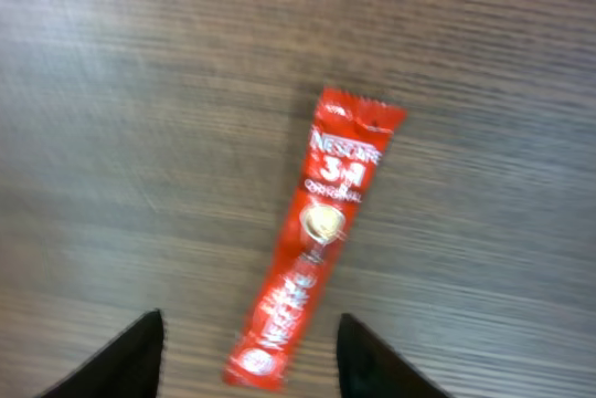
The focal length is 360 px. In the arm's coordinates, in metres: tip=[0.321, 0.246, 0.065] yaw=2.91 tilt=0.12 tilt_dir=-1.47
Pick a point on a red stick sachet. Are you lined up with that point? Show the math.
Red stick sachet: at (357, 122)
Spot straight below the gripper: (256, 221)
Gap right in the picture ≈ 0.039 m
Gap up in the picture ≈ 0.047 m
Picture right, in the arm's axes = (cos(yaw), sin(yaw)) = (cos(2.91), sin(2.91)) = (-0.973, 0.230)
Picture up, in the arm's axes = (-sin(yaw), cos(yaw)) = (-0.230, -0.973)
Move = gap right * picture right + gap up * picture up = 0.039 * (-0.973, 0.230) + 0.047 * (-0.230, -0.973) = (-0.049, -0.037) m
Goal = tip + move = (0.321, 0.246) + (-0.049, -0.037) = (0.272, 0.209) m
Length of the move = sqrt((-0.049)^2 + (-0.037)^2) = 0.061 m
Lined up (within 0.02 m)? 0.061 >= 0.02, so no
